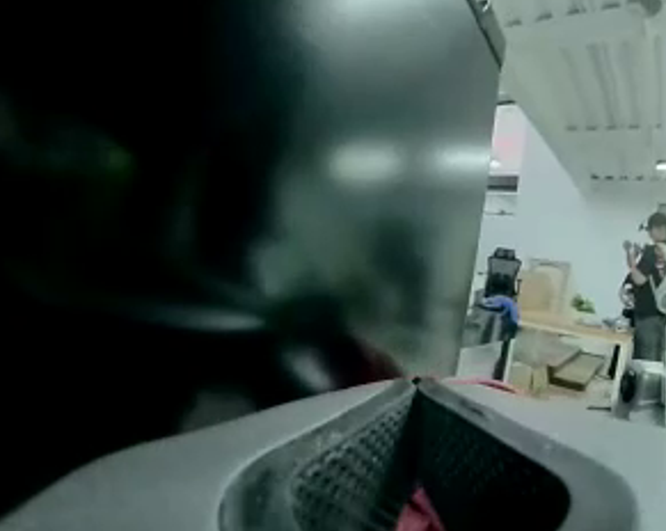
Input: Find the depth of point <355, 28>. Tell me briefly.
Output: Close to 13.6 cm.
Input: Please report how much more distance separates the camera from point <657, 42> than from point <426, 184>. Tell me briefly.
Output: 127.9 cm farther.
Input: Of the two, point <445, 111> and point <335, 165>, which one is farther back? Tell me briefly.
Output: Point <445, 111> is deeper.
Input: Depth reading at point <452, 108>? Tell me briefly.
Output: About 20.3 cm from the camera.
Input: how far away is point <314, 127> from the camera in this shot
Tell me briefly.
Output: 13.8 cm, roughly.
